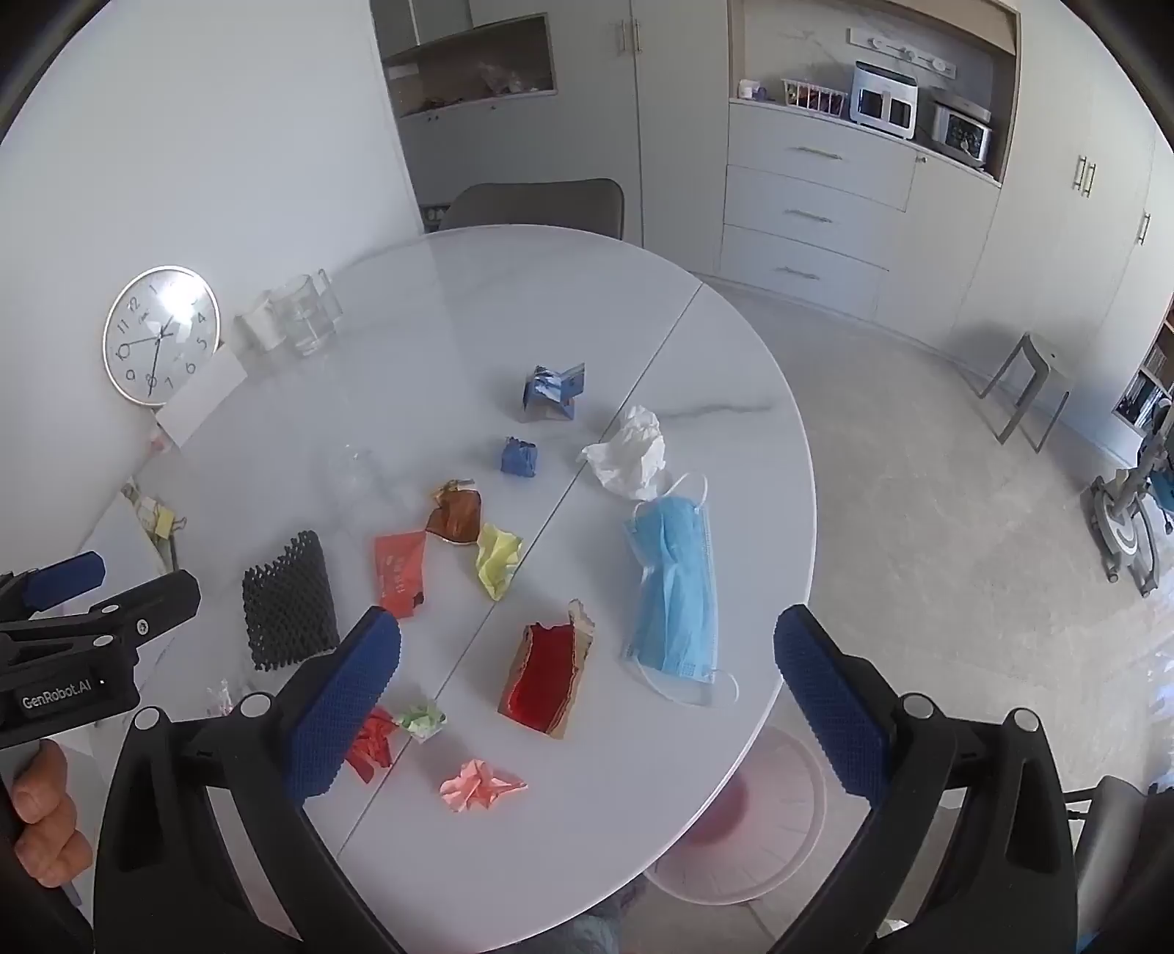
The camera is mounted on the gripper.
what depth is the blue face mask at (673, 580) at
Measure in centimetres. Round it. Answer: About 32 cm
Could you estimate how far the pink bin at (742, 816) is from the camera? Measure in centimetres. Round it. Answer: About 51 cm
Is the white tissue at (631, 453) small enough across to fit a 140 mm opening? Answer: Yes
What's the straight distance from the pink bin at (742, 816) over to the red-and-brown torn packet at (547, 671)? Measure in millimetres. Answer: About 507 mm
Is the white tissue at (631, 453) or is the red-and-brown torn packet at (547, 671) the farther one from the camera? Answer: The white tissue
